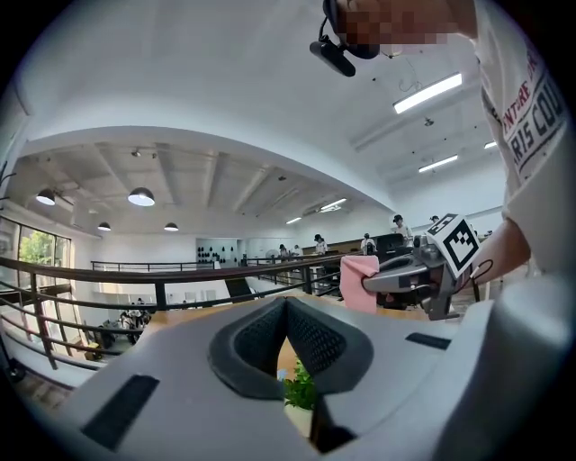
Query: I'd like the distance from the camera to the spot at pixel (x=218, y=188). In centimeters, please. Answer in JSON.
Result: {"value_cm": 445.0}
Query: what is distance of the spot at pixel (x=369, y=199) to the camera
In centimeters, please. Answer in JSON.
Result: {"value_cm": 273.6}
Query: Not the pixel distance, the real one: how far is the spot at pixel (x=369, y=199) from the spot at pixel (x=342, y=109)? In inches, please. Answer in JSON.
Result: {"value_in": 77.0}
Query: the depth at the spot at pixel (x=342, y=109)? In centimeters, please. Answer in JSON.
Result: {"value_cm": 194.5}
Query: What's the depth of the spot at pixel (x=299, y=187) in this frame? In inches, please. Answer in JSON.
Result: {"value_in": 181.9}
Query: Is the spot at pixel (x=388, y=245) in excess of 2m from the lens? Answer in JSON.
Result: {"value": false}
